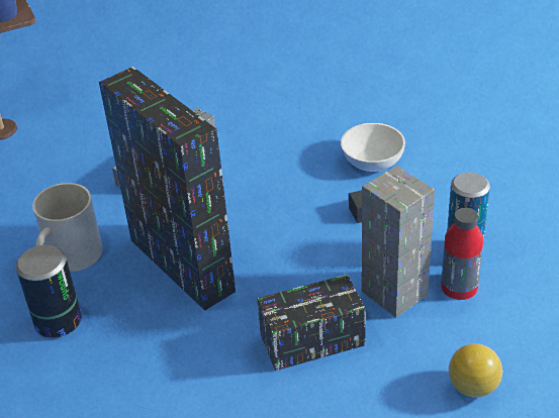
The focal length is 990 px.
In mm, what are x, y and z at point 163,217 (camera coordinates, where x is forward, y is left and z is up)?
(1348, 158, -12)

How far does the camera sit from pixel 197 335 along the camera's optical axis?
1.353m

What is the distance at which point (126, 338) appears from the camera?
1.355 m

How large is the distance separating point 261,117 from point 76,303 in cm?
52.7

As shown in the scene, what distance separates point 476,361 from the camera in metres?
1.213

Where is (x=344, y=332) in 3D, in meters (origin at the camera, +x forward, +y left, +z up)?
(1.293, -0.084, -0.162)

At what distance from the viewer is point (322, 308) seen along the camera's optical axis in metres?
1.279

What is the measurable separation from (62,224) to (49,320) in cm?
14.3

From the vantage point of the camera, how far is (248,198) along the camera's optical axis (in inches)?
61.50

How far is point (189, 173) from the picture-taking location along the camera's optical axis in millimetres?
1226

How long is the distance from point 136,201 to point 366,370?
1.312 feet

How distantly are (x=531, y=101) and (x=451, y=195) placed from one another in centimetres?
43.7

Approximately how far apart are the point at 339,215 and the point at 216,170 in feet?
1.056

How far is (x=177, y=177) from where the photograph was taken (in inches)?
48.98

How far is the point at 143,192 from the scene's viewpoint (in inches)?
53.76

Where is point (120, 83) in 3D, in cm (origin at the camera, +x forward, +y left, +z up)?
(130.2, 20.9, 16.6)

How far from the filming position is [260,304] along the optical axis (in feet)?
4.232

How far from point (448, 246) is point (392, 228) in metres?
0.110
